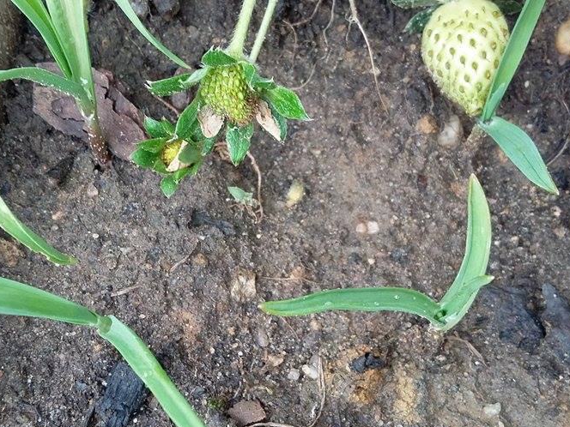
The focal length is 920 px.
Relative to the camera, the small plant sprout @ <409, 297> sits at a depth of 11.5 inches.
Relative to the camera, the unripe green strawberry @ <228, 93> sits at a depth of 11.8 inches.
Relative to the camera, the green sepal @ <285, 103> sits at a depth of 11.7 inches.
Relative to the camera, pixel <235, 125> sits at a depth of 12.1 inches.
Relative to the camera, pixel <385, 331> sits at a depth of 13.2 inches.
